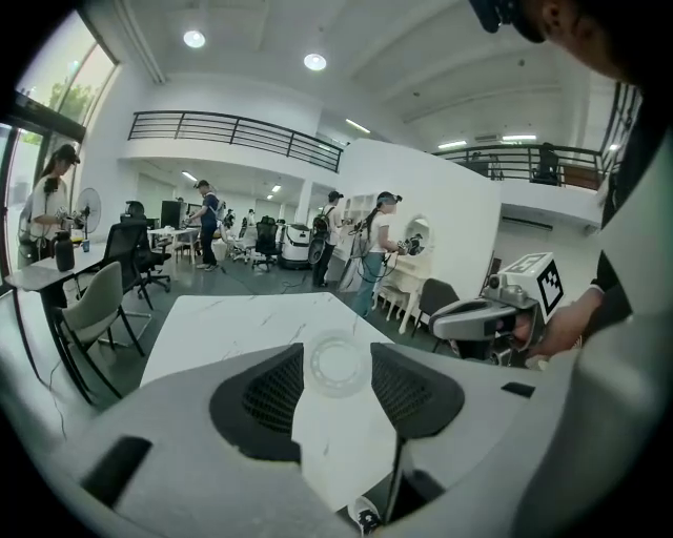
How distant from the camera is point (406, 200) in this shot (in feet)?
7.967

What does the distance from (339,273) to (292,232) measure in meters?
1.423

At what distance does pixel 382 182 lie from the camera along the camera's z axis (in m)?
2.869

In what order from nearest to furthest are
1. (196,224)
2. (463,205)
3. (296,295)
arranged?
(296,295)
(463,205)
(196,224)

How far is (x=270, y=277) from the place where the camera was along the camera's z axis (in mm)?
2955

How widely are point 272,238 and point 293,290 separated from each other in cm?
165.0

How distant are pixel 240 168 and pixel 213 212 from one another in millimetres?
2021

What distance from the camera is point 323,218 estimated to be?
265.8 centimetres

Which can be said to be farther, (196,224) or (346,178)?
(346,178)

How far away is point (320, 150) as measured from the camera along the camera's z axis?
14.033ft

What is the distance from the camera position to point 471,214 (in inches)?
62.84

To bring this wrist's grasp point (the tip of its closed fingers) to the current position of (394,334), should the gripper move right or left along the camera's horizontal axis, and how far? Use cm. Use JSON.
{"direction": "right", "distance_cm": 72.7}

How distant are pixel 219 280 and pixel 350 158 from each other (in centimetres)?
420.0

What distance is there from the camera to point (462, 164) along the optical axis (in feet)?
9.180

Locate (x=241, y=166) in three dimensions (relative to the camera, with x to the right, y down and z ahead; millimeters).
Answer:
(-2438, -2566, 3331)

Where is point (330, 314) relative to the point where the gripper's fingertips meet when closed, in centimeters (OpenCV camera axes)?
(-3.2, 15.0, 53.6)

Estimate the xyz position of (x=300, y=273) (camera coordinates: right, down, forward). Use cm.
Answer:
(-82.6, 17.2, 357.3)

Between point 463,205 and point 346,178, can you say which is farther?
point 346,178

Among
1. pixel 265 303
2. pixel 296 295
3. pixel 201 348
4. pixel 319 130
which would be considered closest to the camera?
pixel 201 348

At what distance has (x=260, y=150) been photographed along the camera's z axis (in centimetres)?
333.7

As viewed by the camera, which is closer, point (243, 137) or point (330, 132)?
point (243, 137)

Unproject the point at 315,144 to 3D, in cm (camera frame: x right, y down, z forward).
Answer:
(-61.2, -366.8, 407.5)

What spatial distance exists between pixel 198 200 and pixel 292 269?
15.720 ft

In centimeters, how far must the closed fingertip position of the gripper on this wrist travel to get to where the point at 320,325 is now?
48.2

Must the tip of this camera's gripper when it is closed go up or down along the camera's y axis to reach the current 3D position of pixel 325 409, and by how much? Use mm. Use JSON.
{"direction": "down", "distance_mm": 235}

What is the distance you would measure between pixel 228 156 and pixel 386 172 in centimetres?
374.1

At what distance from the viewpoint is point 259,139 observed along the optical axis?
3239mm
